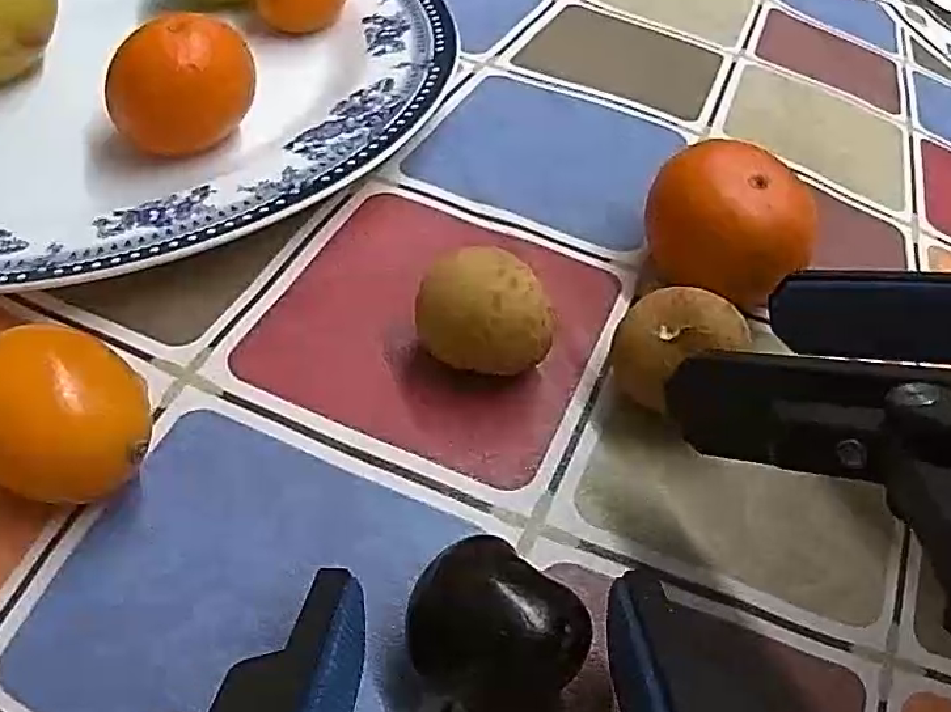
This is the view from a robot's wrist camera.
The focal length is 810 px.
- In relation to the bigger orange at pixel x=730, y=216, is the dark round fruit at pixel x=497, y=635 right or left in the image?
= left
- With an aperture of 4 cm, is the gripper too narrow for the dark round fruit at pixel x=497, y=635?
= no
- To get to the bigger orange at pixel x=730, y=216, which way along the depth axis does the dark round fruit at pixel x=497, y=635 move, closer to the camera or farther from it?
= farther
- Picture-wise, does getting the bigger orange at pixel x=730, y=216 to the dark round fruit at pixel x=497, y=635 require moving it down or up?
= down
